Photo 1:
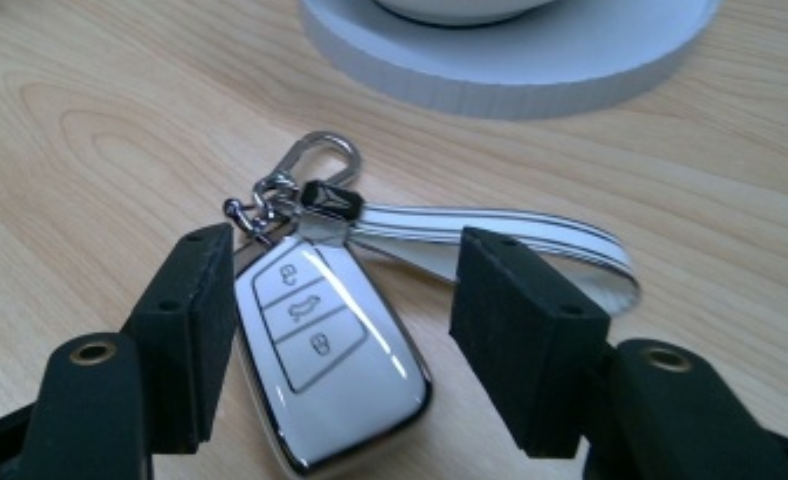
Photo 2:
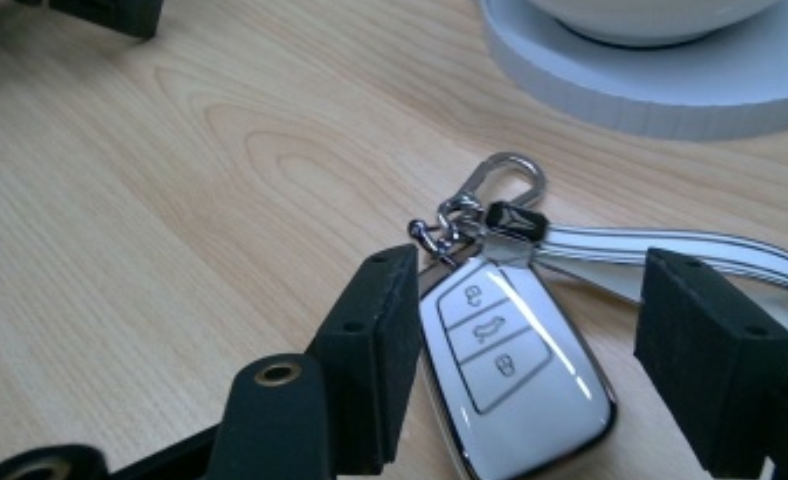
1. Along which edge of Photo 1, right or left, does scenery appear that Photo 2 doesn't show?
right
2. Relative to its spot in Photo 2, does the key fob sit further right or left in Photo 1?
left
